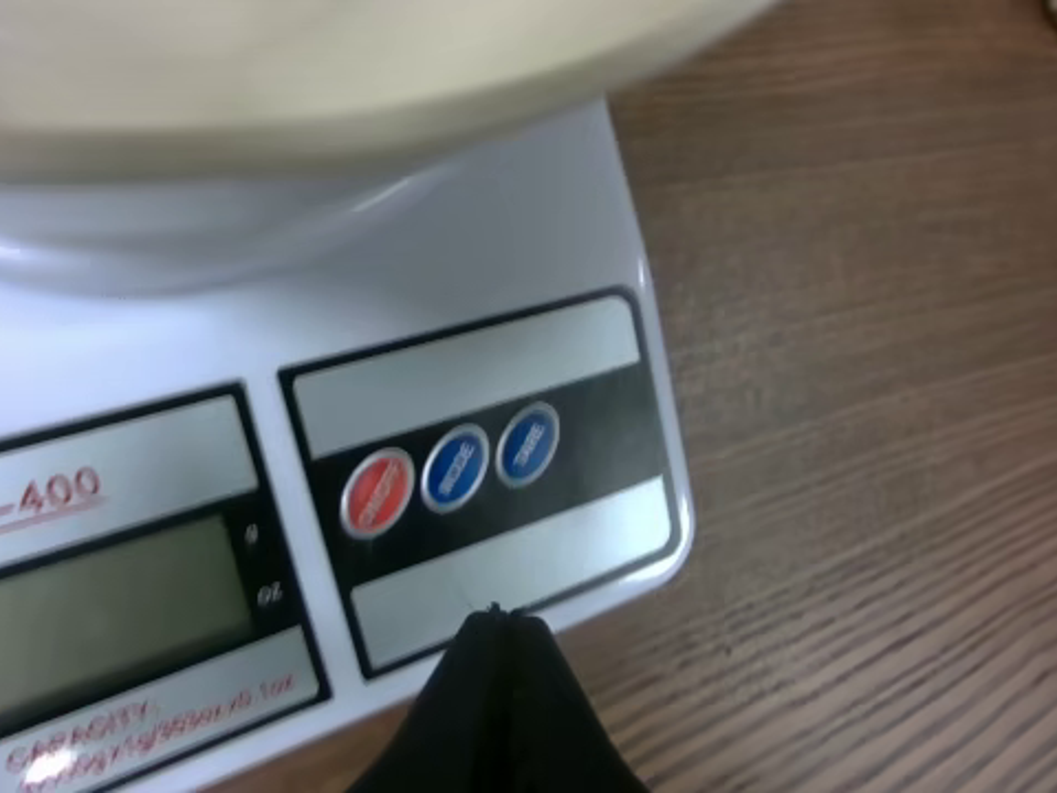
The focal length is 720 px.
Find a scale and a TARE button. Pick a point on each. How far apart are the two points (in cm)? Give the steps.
Scale: pixel (183, 496), depth ≈ 10.7 cm
TARE button: pixel (456, 463), depth ≈ 12.5 cm
Offset across the image ≈ 4.0 cm
Depth offset = 12.5 - 10.7 = 1.8 cm
Total distance = √(offset across the image² + depth offset²) = √(4.0² + 1.8²) = 4.4 cm
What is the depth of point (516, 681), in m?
0.075
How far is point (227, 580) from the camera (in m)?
0.111
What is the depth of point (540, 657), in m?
0.079
